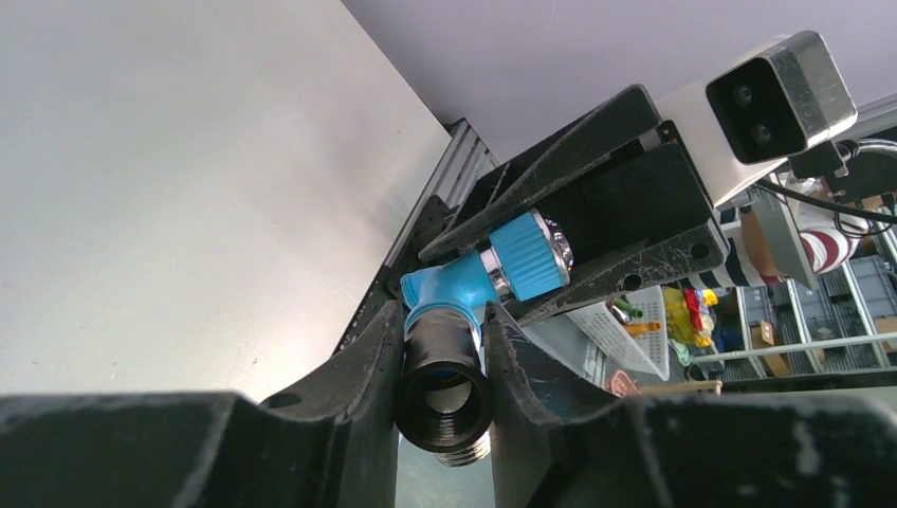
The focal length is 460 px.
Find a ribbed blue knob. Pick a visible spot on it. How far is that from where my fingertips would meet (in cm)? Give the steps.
Where the fingertips would meet: at (446, 310), depth ≈ 14.9 cm
Ribbed blue knob: at (522, 246), depth ≈ 19.9 cm
Forward = object depth - fingertip depth = 19.9 - 14.9 = 5.0 cm
Right of the fingertips ≈ 3.3 cm
Down from the fingertips ≈ -2.2 cm
Total distance = √(forward² + right² + down²) = √(5.0² + 3.3² + (-2.2)²) = 6.4 cm
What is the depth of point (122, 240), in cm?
39.6
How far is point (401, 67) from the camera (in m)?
0.81
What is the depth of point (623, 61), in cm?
70.0
